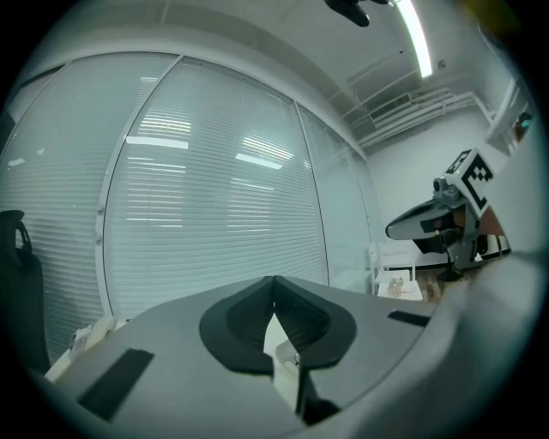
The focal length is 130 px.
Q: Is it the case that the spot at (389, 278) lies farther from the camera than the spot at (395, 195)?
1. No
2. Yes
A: 1. No
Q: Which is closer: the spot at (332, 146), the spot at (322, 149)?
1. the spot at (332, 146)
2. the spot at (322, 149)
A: 2. the spot at (322, 149)
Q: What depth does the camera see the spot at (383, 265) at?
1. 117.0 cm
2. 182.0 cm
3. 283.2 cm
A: 1. 117.0 cm
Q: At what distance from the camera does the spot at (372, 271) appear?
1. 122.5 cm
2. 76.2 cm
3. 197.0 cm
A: 1. 122.5 cm
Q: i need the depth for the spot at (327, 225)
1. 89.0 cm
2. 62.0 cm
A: 1. 89.0 cm
